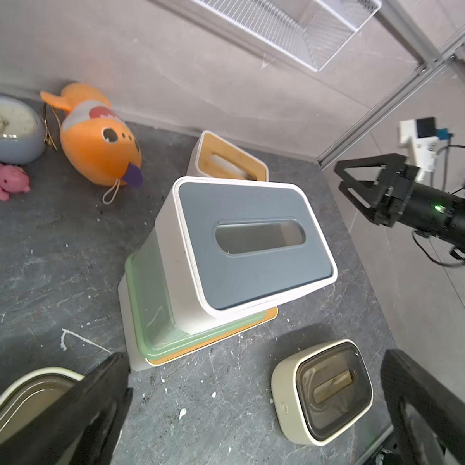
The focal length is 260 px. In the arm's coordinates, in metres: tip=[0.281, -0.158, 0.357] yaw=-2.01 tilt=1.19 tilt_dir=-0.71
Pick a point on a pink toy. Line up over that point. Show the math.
Pink toy: pixel (6, 178)
Going straight down, the gripper lands at: (108, 412)
Error right in the image ≈ -0.206 m
Error up in the image ≈ 0.237 m
Image right, in the arm's axes = (cos(yaw), sin(yaw)) = (cos(-2.01), sin(-2.01)) = (-0.425, -0.905)
Image up, in the arm's axes = (-sin(yaw), cos(yaw)) = (0.905, -0.425)
Move = error right · image right + error up · image up = -0.206 · (-0.425, -0.905) + 0.237 · (0.905, -0.425) = (0.302, 0.086) m
Goal = tip + move = (0.281, -0.158) + (0.302, 0.086) = (0.583, -0.072) m
Distance to move = √(0.302² + 0.086²) = 0.314 m
Already lined up (within 0.02 m)? 0.314 ≥ 0.02, so no
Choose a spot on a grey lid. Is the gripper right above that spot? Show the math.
Grey lid: pixel (241, 218)
Going straight down, the gripper lands at: (108, 412)
Error right in the image ≈ 0.040 m
Error up in the image ≈ 0.139 m
Image right, in the arm's axes = (cos(yaw), sin(yaw)) = (cos(-2.01), sin(-2.01)) = (-0.425, -0.905)
Image up, in the arm's axes = (-sin(yaw), cos(yaw)) = (0.905, -0.425)
Move = error right · image right + error up · image up = 0.040 · (-0.425, -0.905) + 0.139 · (0.905, -0.425) = (0.109, -0.095) m
Goal = tip + move = (0.281, -0.158) + (0.109, -0.095) = (0.390, -0.253) m
Distance to move = √(0.109² + (-0.095)²) = 0.145 m
Lined up (within 0.02 m)? 0.145 ≥ 0.02, so no
